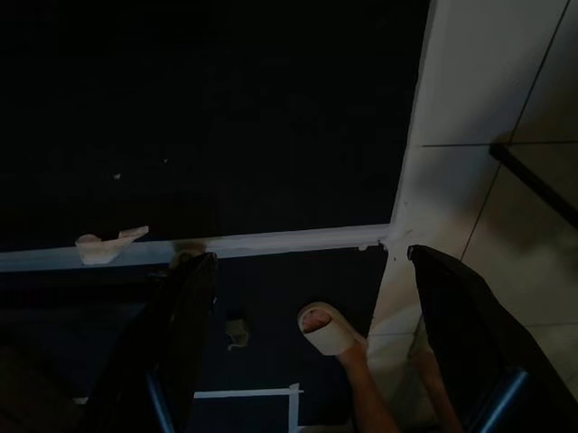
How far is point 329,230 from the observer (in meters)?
0.665

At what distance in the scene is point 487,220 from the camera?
737 millimetres

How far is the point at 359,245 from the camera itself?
0.704m

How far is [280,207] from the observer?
60.7 centimetres

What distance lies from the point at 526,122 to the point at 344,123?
33.0 cm

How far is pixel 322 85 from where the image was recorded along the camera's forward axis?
0.495 metres

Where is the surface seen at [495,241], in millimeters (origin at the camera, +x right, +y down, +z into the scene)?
(432, 63, 771)

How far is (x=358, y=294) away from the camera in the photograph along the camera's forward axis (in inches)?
31.31

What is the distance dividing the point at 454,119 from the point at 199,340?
0.605 metres

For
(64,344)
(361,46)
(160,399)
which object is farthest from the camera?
(64,344)

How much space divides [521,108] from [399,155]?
0.220m

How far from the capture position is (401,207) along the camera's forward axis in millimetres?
673

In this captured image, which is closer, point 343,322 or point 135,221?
point 135,221

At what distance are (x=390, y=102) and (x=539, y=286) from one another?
636 millimetres

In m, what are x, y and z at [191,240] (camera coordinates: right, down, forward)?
(-0.165, 0.049, 0.625)

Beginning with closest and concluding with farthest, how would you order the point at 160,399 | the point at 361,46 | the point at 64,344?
the point at 160,399, the point at 361,46, the point at 64,344

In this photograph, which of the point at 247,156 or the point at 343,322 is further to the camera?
the point at 343,322

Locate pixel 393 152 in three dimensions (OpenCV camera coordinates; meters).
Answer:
(0.164, -0.093, 0.580)

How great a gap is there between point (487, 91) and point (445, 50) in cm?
11.4

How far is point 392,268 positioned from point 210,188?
1.368 ft

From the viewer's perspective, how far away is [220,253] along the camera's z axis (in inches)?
25.83

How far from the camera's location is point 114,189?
0.554 m

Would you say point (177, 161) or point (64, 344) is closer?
point (177, 161)
